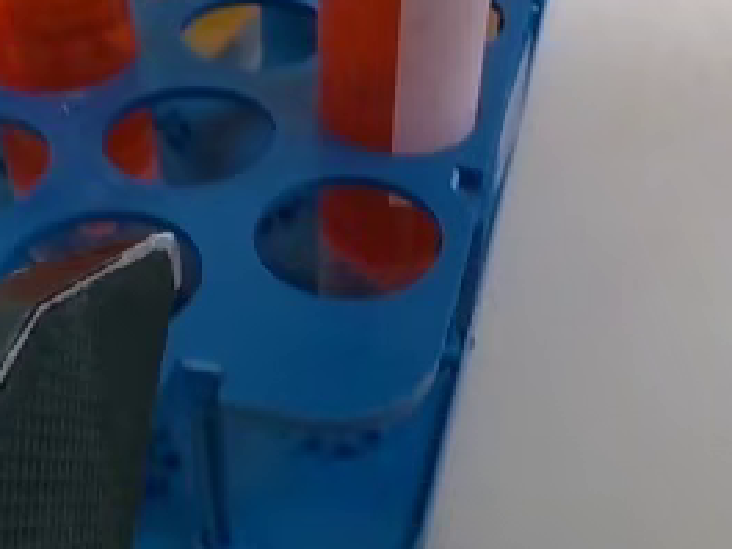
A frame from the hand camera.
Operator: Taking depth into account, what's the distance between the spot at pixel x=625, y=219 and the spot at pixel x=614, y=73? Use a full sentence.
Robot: The straight-line distance between the spot at pixel x=625, y=219 and the spot at pixel x=614, y=73 is 6.3 cm.
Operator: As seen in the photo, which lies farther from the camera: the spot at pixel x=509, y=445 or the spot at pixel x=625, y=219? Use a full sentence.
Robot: Given the spot at pixel x=509, y=445 and the spot at pixel x=625, y=219, the farther one from the lens is the spot at pixel x=625, y=219.
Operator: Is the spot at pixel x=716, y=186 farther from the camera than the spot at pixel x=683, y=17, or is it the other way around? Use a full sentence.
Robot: Of the pair the spot at pixel x=716, y=186 and the spot at pixel x=683, y=17, the one farther out is the spot at pixel x=683, y=17.
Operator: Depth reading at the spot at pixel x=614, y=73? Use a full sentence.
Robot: The estimated depth of the spot at pixel x=614, y=73 from the camera is 28.4 cm.
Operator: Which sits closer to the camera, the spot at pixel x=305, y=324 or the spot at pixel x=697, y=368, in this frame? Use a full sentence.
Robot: Comparing the spot at pixel x=305, y=324 with the spot at pixel x=697, y=368, the nearer to the camera is the spot at pixel x=305, y=324.
